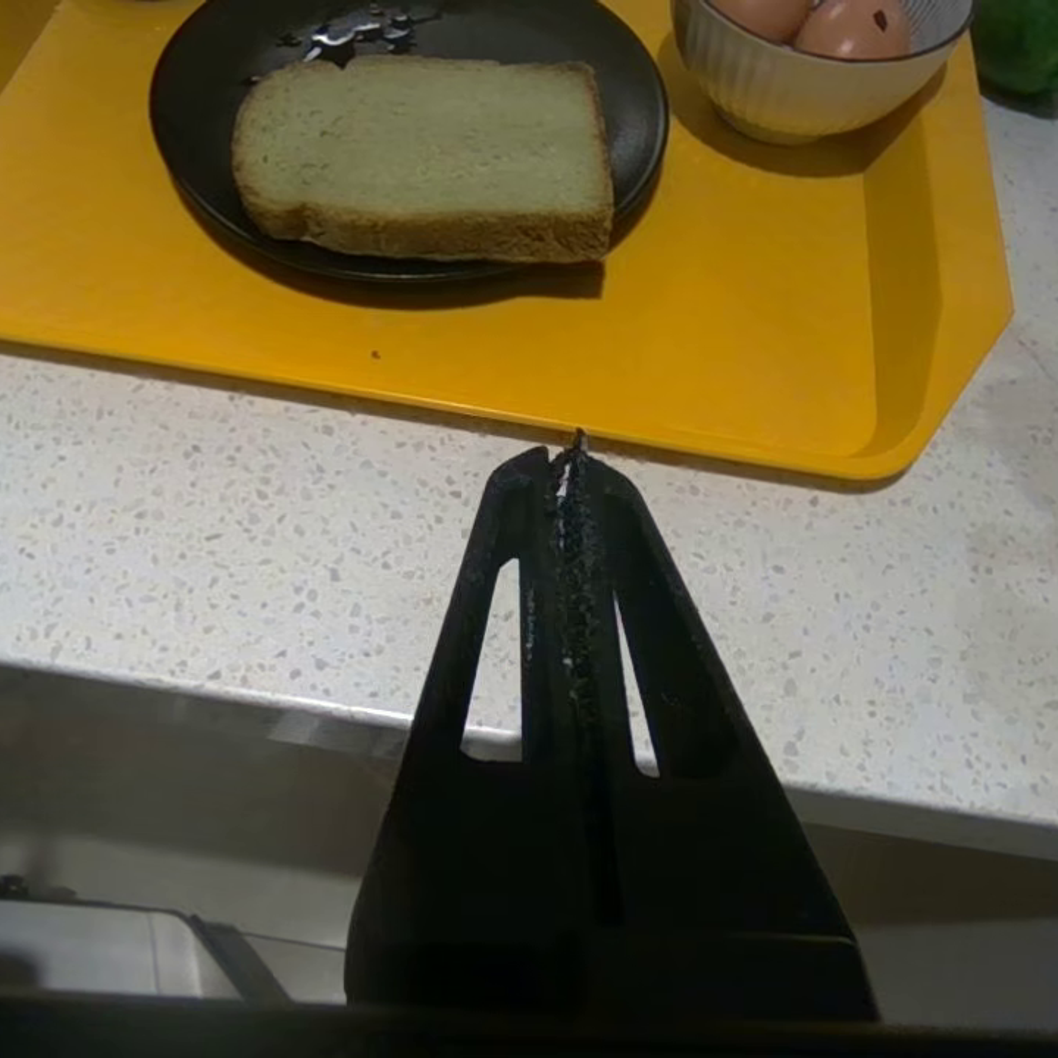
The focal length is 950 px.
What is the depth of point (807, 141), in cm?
38.2
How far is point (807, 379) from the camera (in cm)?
33.3
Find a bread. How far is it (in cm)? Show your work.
Position in the image: (412, 156)
Edges: (232, 153), (607, 162)
Apparent span = √((607 − 232)² + (162 − 153)²) = 375 px
Actual span ≈ 12.8 cm
Depth = focal length × actual span ÷ apparent span = 950 × 12.8 ÷ 375 = 32.4 cm
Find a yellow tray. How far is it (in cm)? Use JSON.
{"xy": [772, 340], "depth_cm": 34.1}
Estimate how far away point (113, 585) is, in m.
0.281
